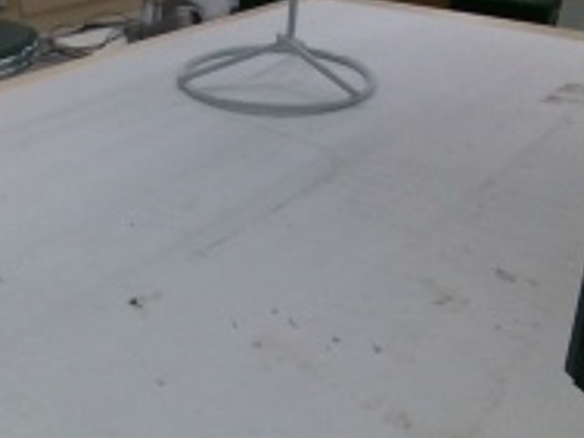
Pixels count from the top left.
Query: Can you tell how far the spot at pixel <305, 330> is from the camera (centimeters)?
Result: 24.5cm
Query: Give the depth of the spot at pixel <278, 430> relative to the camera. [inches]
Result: 8.0in
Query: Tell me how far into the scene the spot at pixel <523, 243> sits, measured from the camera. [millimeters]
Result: 308mm
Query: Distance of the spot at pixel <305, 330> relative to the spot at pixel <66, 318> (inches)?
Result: 3.4in
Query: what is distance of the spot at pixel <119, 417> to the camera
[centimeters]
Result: 20.2cm
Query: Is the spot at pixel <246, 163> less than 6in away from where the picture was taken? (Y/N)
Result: N
